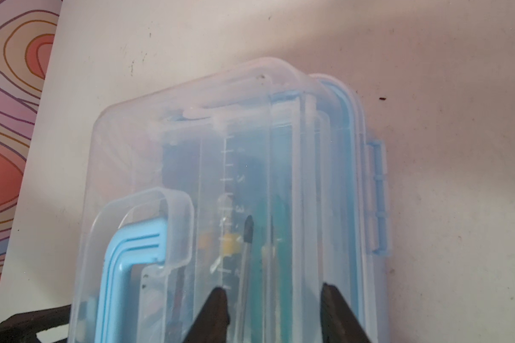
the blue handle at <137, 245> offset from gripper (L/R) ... Left by 5.4cm.
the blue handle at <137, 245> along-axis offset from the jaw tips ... 2.7cm.
